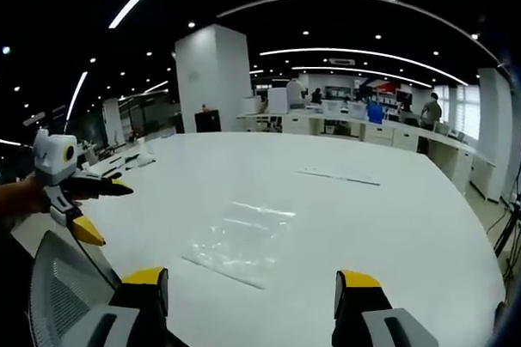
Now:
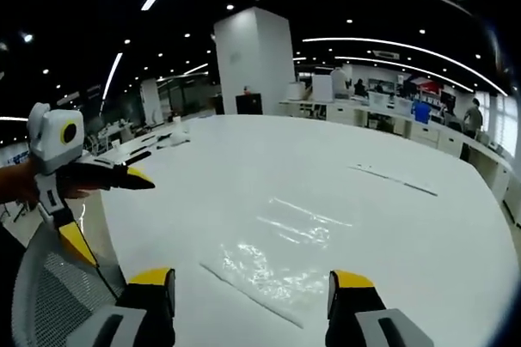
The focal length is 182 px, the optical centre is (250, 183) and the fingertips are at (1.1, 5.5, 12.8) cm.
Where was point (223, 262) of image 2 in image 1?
[198, 252]
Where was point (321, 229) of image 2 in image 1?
[275, 222]
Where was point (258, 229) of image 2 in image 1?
[223, 226]
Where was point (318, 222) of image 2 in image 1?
[272, 217]
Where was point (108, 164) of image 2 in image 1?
[97, 177]
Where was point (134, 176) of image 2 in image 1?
[118, 185]
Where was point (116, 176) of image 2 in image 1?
[103, 187]
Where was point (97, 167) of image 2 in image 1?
[88, 180]
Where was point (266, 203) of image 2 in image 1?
[228, 206]
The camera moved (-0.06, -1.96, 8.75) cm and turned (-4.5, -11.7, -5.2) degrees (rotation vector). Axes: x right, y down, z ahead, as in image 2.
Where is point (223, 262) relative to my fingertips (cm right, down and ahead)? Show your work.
Same point in image 1: (198, 252)
Lens distortion: small
Corrected for the turn = (198, 252) rotated by (4.5, 11.7, 5.2) degrees = (232, 231)
Shift in y = 231 - 262 = -31 px
Pixels from centre = 231 - 183 = 48 px
Depth = (focal length × move down - pixels from centre × move ahead) / shift = (182 × (-1.96) - 48 × 8.75) / (-31) = (-356.72 - 420) / (-31) = -776.72 / (-31) = 25.1 cm
Right of the camera ≈ -3.9 cm
Down from the camera ≈ 11.9 cm
Offset = (right, down, depth) - fingertips = (-3.9, 11.9, 25.1) - (1.1, 5.5, 12.8) = (-5.0, 6.4, 12.3) cm
Would closing now pinch that exact spot? no
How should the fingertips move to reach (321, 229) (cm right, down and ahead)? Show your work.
Same point in image 1: (275, 222)
Lens distortion: too large to triangulate
Estimated depth ≈ 28.8 cm
Right of the camera ≈ 12.2 cm
Down from the camera ≈ 8.0 cm
Offset = (right, down, depth) - fingertips = (12.2, 8.0, 28.8) - (1.1, 5.5, 12.8) = (11.1, 2.5, 16.0) cm
Would closing now pinch that exact spot? no
